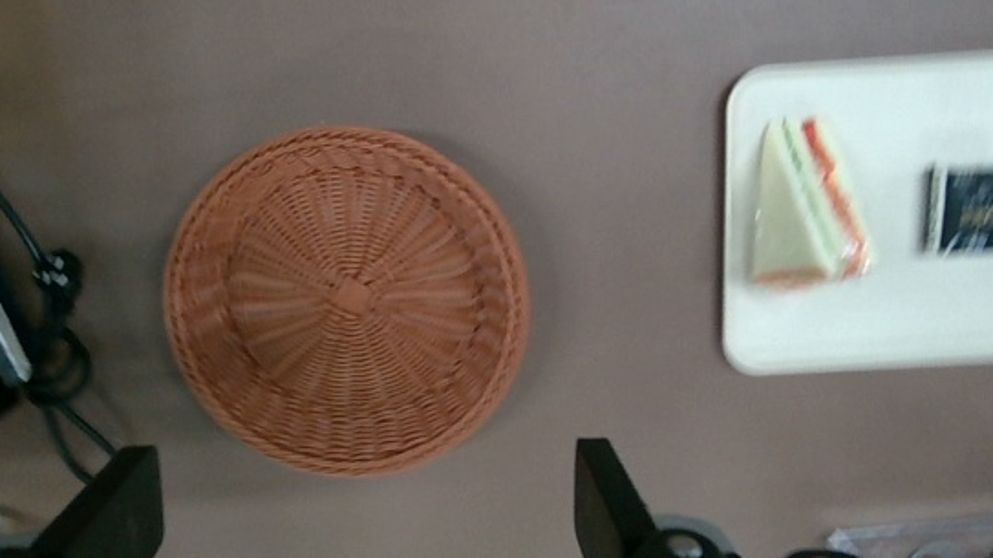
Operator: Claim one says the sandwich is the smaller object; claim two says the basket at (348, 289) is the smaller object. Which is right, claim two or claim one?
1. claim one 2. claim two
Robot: 1. claim one
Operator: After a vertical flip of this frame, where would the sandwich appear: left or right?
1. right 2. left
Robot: 1. right
